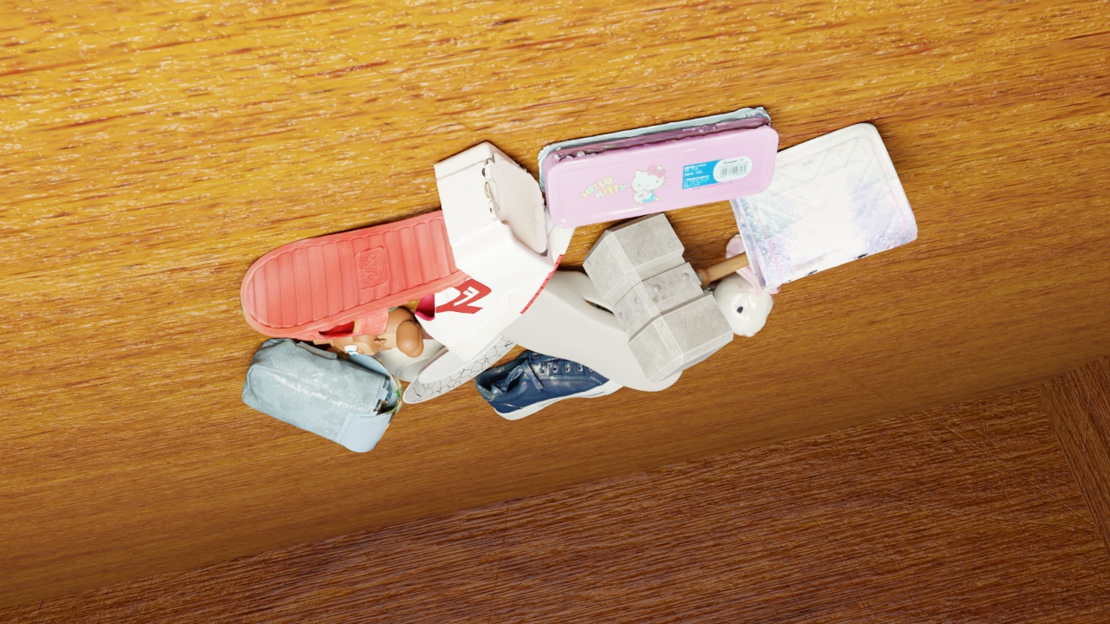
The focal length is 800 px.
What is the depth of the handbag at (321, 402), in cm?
101.2
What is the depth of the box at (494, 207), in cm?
68.4
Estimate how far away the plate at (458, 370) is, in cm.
104.1
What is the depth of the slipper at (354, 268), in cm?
76.0
